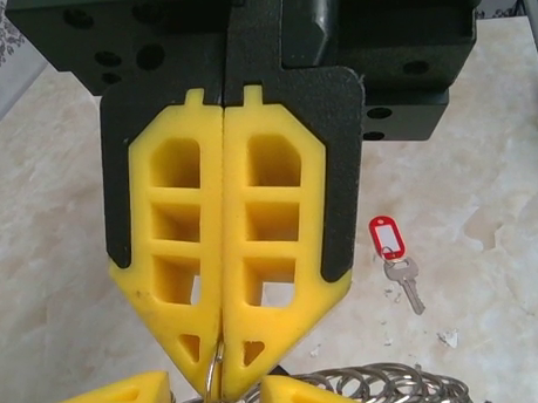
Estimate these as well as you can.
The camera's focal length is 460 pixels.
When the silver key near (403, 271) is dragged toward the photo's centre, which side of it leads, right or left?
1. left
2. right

1.

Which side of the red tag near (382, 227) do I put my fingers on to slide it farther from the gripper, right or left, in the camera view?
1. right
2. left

2.

